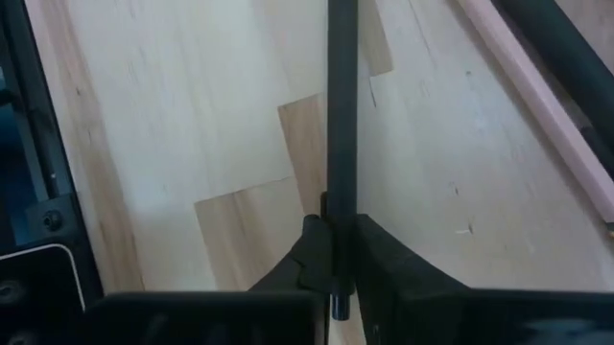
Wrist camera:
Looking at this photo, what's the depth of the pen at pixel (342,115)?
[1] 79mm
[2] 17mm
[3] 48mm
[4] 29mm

1

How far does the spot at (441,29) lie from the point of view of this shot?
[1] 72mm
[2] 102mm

1

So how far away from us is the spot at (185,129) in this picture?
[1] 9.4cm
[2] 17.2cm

1

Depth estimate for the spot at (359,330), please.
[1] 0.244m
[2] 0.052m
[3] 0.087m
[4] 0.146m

3

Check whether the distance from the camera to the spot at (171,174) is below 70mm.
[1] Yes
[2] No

2

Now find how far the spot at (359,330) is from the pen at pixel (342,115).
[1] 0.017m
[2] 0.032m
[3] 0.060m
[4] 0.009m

3

